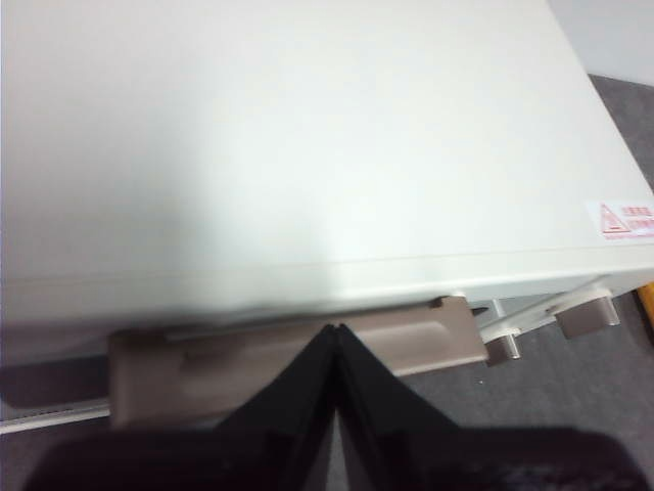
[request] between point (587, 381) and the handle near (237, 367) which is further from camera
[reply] Point (587, 381).
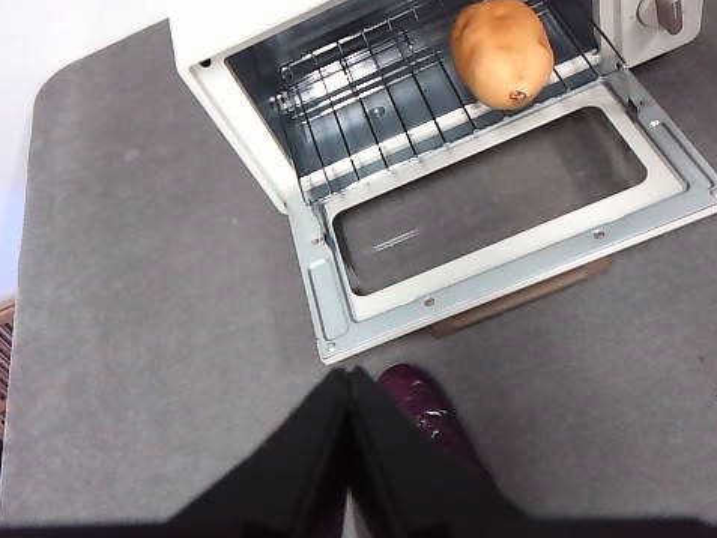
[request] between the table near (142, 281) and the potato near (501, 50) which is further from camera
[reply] The table.
